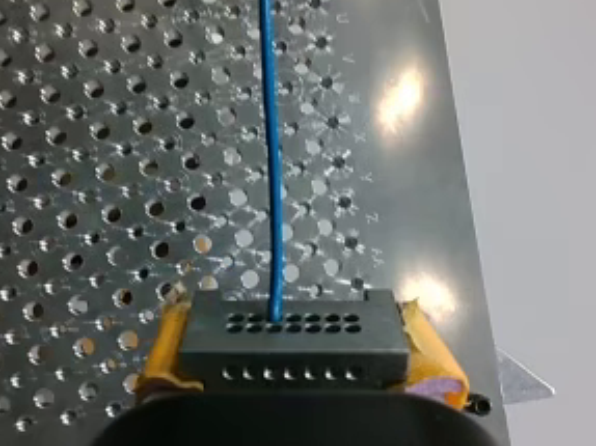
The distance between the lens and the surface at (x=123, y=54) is 29.9 cm.
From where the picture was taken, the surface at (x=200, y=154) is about 29.8 cm away.
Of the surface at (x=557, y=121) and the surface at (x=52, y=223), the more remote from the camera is the surface at (x=557, y=121).
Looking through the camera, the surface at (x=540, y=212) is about 33.3 cm away.
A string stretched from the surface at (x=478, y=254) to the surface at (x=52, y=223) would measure 20.4 cm.
